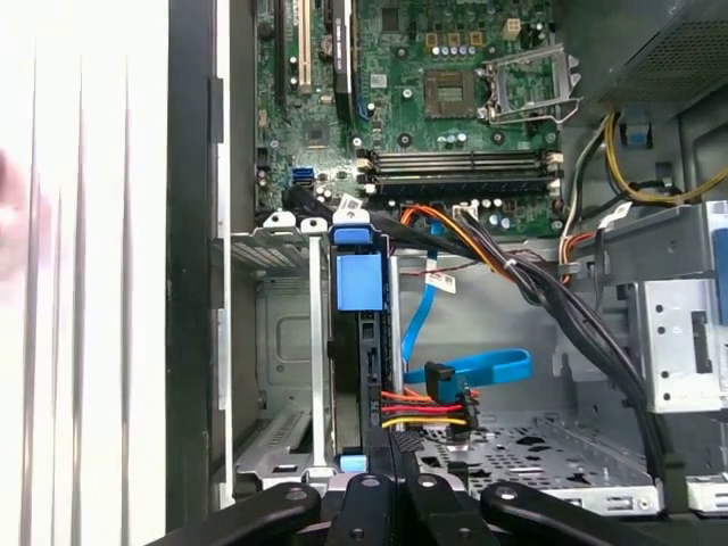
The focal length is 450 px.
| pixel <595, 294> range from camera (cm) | 30 |
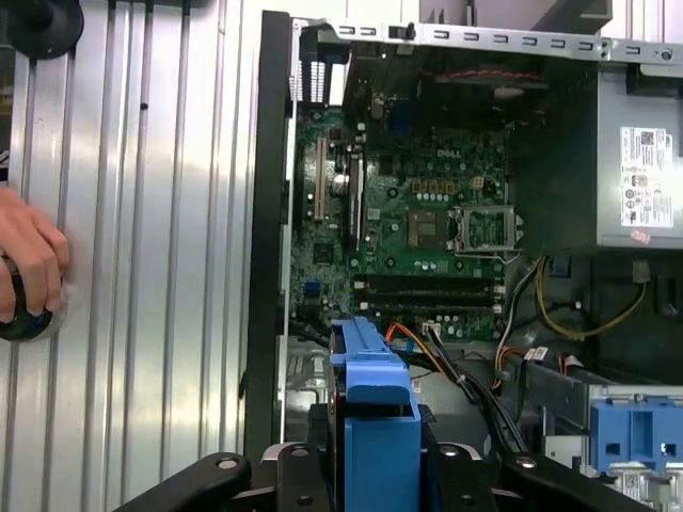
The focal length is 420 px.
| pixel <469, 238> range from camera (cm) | 46 |
